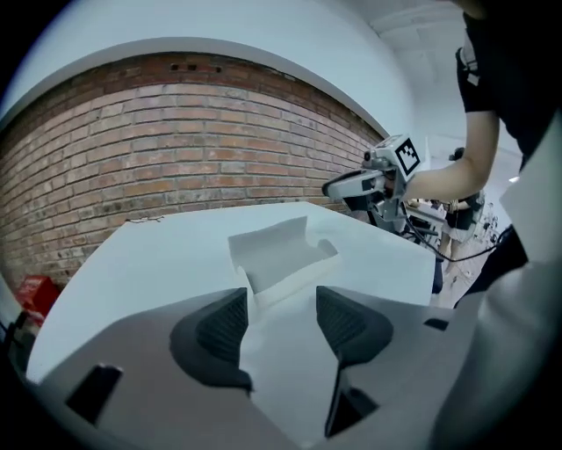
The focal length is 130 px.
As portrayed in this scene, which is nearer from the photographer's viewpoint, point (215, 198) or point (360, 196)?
point (360, 196)

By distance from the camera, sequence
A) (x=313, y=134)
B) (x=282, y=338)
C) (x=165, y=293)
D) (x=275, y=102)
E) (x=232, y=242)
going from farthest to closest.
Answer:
(x=313, y=134) > (x=275, y=102) > (x=232, y=242) > (x=165, y=293) > (x=282, y=338)

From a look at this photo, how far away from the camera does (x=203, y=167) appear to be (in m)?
0.496

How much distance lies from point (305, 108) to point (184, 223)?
83.0 cm

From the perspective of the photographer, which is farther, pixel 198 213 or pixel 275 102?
pixel 275 102

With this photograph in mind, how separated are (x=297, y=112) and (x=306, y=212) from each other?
1.868 feet

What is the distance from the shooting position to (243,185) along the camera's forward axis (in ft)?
2.026

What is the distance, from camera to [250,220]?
0.406 m

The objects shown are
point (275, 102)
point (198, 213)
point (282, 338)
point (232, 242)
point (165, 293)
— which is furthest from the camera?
point (275, 102)

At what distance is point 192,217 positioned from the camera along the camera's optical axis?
39.5 centimetres

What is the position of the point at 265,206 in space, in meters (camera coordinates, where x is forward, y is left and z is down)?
(0.579, 0.067, -0.081)

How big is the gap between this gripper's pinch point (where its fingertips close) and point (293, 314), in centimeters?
5.7

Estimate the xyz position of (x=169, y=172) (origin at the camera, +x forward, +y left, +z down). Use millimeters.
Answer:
(429, 456, -213)

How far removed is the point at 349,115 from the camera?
76.9 cm

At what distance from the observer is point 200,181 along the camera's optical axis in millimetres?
511

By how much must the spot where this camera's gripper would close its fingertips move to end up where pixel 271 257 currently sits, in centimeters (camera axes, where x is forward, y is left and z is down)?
(13.2, 2.5, 0.8)

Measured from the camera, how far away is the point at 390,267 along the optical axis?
0.211 m

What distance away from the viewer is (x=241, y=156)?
1.835 ft

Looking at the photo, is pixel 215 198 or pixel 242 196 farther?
pixel 242 196

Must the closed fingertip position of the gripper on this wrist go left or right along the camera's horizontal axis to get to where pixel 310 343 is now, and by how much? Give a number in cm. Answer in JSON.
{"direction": "right", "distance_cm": 2.1}

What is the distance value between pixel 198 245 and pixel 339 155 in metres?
1.016

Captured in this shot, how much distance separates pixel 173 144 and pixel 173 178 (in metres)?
0.141

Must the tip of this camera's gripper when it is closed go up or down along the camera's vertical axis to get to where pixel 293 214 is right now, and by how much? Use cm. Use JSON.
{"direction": "up", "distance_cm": 8.9}

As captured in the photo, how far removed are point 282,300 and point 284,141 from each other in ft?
2.363

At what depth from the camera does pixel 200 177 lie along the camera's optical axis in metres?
0.505

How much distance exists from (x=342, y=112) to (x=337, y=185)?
990 millimetres

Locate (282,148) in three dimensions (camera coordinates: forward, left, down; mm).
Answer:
(641, -9, -404)
